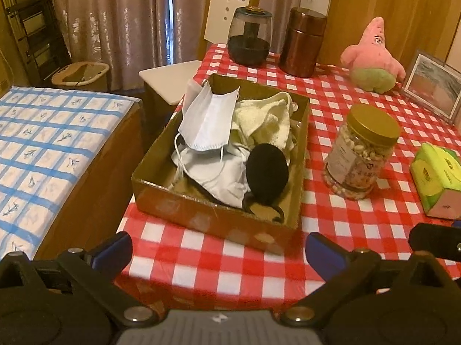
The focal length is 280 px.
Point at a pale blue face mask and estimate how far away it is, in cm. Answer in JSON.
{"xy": [208, 119], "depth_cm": 45.9}
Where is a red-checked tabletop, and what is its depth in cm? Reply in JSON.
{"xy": [356, 230], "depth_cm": 38.4}
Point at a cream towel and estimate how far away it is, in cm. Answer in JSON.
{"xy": [264, 119], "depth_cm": 40.4}
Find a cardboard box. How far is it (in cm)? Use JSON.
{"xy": [212, 215], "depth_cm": 33.2}
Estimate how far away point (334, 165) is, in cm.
42.3
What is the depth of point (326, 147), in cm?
52.9
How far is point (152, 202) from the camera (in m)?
0.351
